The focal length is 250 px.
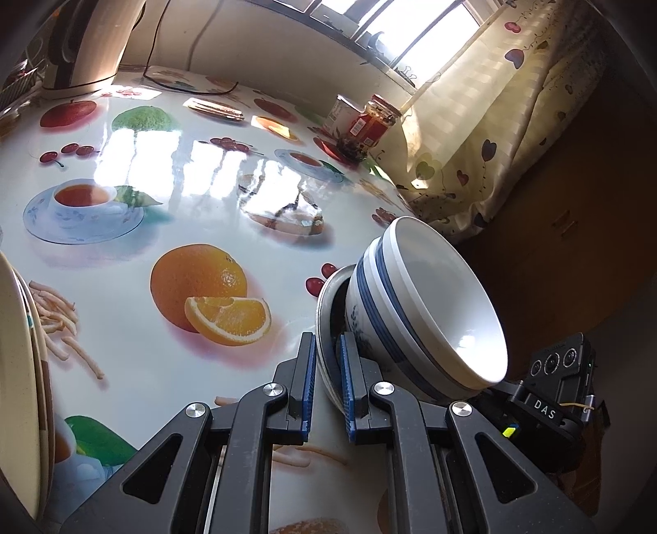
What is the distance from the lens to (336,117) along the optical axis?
44.8 centimetres

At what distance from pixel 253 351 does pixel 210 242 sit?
8.3 cm

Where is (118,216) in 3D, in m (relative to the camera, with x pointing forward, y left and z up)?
(0.126, 0.144, 0.041)

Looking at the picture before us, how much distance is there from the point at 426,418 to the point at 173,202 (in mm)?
204

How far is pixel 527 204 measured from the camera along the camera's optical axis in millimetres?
751

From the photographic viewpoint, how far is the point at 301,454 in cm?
11.7

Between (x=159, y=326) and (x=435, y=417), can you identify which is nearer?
(x=435, y=417)

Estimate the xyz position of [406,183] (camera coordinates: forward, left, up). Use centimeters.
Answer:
(60.7, -20.8, 24.1)

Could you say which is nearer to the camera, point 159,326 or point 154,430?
point 154,430

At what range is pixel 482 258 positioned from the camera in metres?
0.905

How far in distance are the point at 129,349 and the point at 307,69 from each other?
0.645 m

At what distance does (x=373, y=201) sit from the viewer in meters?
0.376

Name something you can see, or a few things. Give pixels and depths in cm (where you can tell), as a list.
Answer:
- fruit-print tablecloth (164, 197): 15.9 cm
- kettle (82, 41)
- shallow white plate (325, 296): 13.3 cm
- curtain (493, 123): 47.6 cm

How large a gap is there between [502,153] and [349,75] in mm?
437

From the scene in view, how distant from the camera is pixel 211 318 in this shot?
135mm

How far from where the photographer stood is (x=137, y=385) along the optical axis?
0.089 m

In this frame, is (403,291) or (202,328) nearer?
(403,291)

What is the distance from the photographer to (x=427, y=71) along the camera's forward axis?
1.695ft
